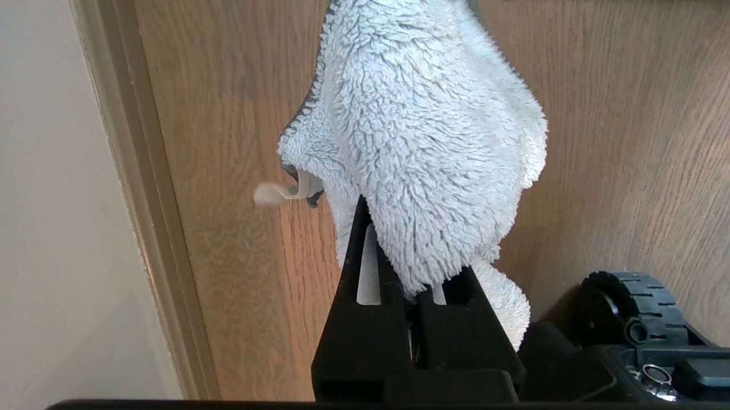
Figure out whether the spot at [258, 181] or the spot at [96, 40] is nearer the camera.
spot at [96, 40]

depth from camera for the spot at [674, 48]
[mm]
413

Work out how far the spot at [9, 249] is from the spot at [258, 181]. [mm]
240

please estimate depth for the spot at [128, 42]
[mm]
394

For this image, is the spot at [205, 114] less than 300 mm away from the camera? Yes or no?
No.

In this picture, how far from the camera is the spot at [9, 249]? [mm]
294

